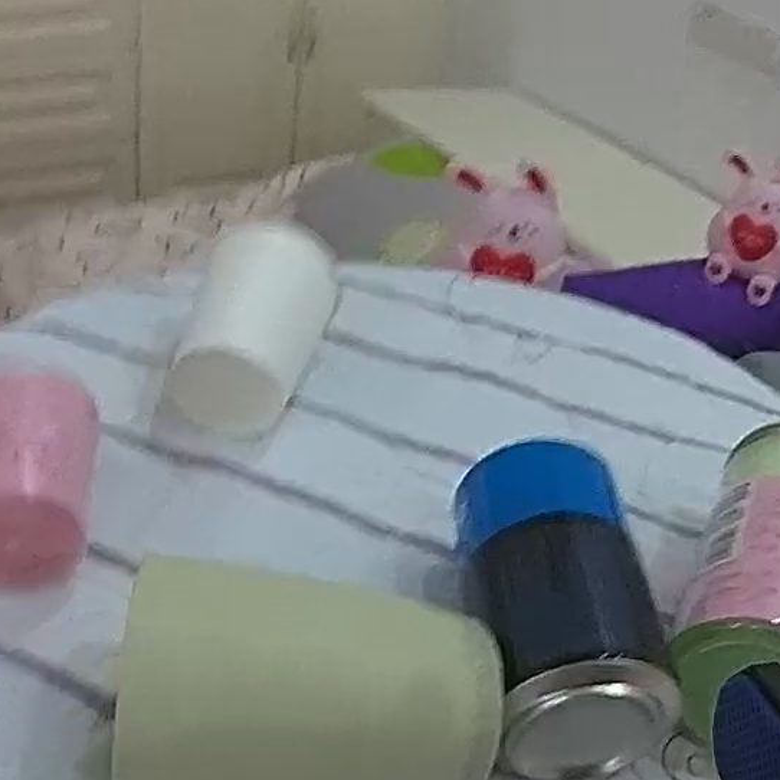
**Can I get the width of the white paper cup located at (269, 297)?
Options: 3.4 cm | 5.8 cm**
5.8 cm

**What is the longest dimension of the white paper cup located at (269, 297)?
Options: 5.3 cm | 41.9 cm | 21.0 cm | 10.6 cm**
10.6 cm

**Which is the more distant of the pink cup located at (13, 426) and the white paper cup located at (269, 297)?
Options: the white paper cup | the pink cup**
the white paper cup

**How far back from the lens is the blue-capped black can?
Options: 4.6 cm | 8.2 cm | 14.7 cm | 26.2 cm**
26.2 cm

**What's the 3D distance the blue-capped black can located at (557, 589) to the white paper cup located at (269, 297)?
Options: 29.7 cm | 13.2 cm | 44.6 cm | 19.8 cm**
19.8 cm

